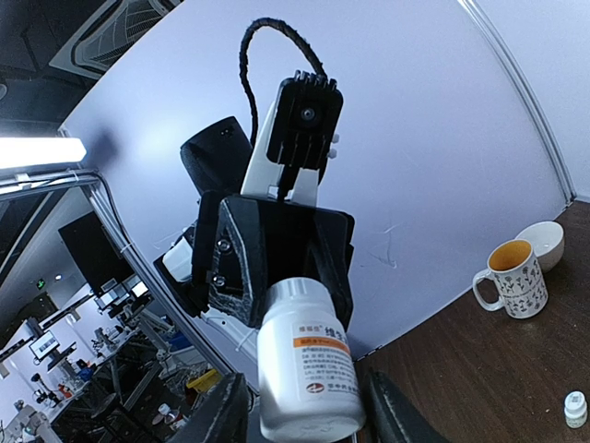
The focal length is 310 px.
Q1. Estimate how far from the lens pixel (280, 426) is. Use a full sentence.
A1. Relative to the camera, pixel (280, 426) sits at a depth of 76 mm.

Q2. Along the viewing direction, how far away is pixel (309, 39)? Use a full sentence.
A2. The camera sees pixel (309, 39) at a depth of 600 mm.

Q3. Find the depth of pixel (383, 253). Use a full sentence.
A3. Pixel (383, 253) is at a depth of 678 mm.

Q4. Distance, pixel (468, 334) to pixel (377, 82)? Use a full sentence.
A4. The estimated distance from pixel (377, 82) to pixel (468, 334) is 543 mm.

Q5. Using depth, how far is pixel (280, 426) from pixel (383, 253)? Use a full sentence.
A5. Taking depth into account, pixel (280, 426) and pixel (383, 253) are 633 mm apart.

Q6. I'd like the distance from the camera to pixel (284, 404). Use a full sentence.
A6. In this image, the depth of pixel (284, 404) is roughly 76 mm.

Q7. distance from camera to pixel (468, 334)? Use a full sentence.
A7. The camera's distance to pixel (468, 334) comes out to 510 mm.

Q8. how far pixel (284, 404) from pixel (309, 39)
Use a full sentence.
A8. The segment joining pixel (284, 404) and pixel (309, 39) has a length of 683 mm.

